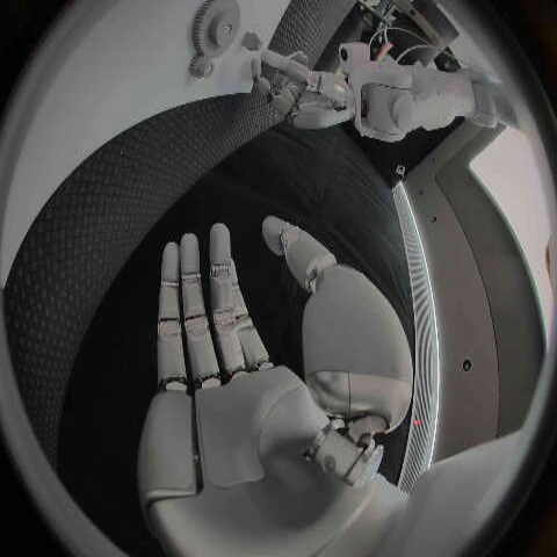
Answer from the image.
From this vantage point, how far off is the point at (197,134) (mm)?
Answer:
It's about 183 millimetres away.
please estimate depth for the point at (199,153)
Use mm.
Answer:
The depth is 217 millimetres.
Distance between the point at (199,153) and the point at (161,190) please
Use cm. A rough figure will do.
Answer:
About 8 centimetres.
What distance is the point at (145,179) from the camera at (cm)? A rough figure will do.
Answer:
Somewhere near 14 centimetres.
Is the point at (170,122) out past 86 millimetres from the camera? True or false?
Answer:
true
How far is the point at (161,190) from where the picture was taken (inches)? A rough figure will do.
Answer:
Depth: 7 inches.
